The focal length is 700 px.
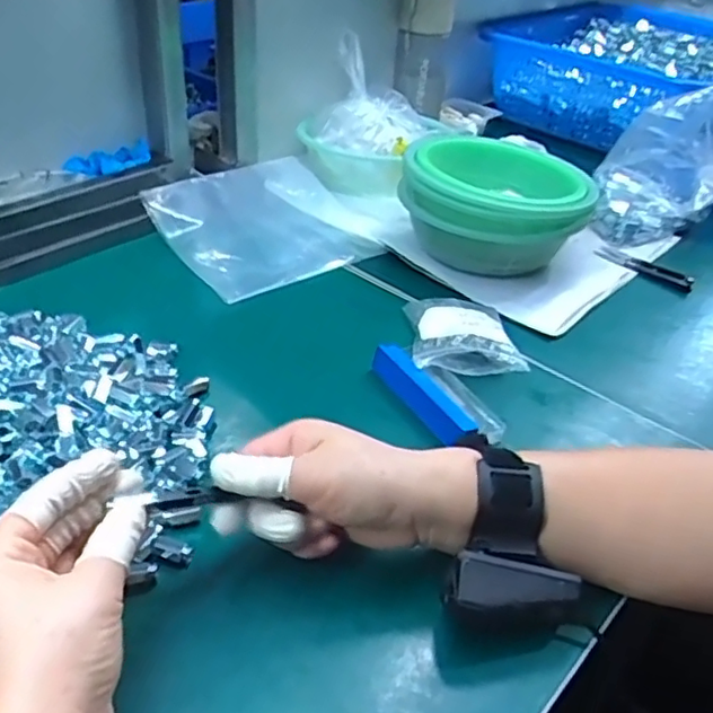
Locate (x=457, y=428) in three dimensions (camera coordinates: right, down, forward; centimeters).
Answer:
(7.0, 5.0, 48.6)

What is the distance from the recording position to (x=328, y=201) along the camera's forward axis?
2.508ft

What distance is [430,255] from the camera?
2.287ft

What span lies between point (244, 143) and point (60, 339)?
37.1 centimetres

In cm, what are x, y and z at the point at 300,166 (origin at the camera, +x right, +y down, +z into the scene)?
(-6.4, -21.9, 80.2)

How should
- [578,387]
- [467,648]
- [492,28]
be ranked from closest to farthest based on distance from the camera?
[467,648]
[578,387]
[492,28]

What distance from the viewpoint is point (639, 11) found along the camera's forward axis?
1189 millimetres

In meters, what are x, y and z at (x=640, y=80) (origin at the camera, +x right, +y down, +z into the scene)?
(0.368, -0.358, 0.906)

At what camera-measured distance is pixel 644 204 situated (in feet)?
2.54

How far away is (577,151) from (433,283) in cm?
47.3

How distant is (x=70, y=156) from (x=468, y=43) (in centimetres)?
57.9

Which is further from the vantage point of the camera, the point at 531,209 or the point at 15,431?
the point at 531,209

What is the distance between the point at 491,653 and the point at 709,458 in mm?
168

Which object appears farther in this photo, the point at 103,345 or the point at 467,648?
the point at 103,345

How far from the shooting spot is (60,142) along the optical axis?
0.70 metres

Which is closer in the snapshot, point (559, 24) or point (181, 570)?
point (181, 570)

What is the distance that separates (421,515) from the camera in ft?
1.21

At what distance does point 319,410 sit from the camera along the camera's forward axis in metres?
0.54

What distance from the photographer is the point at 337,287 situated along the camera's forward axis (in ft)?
2.15

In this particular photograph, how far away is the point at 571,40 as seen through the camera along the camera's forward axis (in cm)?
115.2

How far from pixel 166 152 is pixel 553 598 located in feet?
1.94

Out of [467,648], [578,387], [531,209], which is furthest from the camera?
[531,209]

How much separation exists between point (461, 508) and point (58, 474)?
7.94 inches
